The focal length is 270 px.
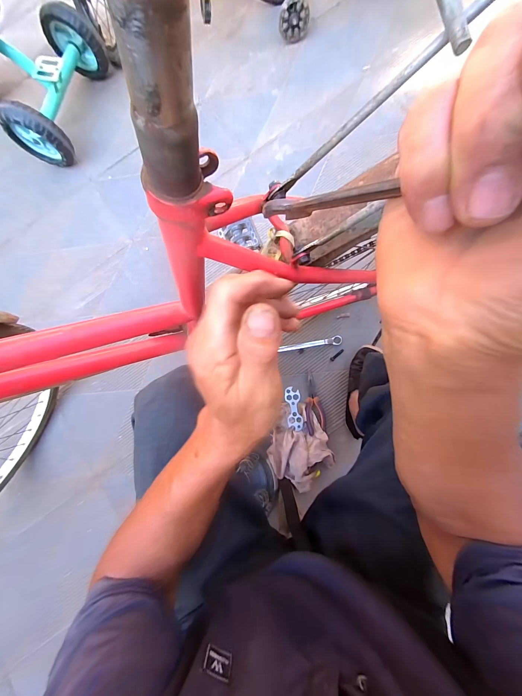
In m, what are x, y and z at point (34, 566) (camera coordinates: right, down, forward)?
(-0.715, 0.689, 0.842)

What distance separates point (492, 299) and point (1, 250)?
1.483 metres

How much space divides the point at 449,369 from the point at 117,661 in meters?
0.286

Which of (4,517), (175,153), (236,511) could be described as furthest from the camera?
(4,517)

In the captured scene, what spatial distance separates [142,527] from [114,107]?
1425 millimetres

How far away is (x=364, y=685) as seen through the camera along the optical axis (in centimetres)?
18.4

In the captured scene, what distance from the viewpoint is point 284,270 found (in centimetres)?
23.1

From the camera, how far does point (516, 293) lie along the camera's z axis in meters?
0.080

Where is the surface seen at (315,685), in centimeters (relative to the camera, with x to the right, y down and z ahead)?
(3.7, 23.0, 18.2)

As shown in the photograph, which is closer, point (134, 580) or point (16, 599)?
point (134, 580)

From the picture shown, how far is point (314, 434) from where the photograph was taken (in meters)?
0.763

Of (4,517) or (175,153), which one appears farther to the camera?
(4,517)

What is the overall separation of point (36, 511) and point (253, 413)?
3.604ft

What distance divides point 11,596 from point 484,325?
53.78 inches

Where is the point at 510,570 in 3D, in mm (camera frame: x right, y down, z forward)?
(170, 151, 182)

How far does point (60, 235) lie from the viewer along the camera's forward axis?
44.11 inches

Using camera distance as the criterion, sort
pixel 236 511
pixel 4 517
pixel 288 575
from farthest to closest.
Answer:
pixel 4 517 → pixel 236 511 → pixel 288 575

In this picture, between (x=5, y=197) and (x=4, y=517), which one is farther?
(x=5, y=197)

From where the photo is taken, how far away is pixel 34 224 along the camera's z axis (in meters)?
1.070

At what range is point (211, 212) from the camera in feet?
0.485

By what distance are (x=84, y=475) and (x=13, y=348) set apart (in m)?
0.855

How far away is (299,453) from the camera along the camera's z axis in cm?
72.4

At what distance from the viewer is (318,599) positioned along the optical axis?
10.68 inches
